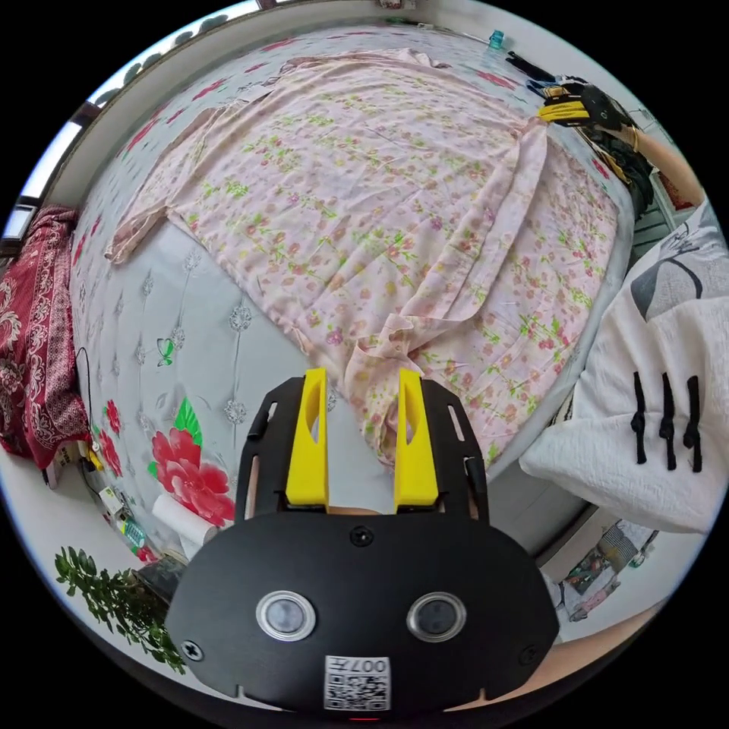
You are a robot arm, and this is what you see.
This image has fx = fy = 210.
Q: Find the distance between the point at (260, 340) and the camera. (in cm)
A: Roughly 22.5 centimetres
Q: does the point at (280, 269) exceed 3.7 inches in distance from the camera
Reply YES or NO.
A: YES
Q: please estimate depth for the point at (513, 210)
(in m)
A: Roughly 0.195 metres
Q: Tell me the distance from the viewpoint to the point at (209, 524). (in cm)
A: Roughly 25.5 centimetres
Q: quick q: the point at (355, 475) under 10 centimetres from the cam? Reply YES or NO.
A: NO
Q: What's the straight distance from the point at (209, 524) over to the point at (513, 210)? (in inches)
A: Roughly 26.8 inches
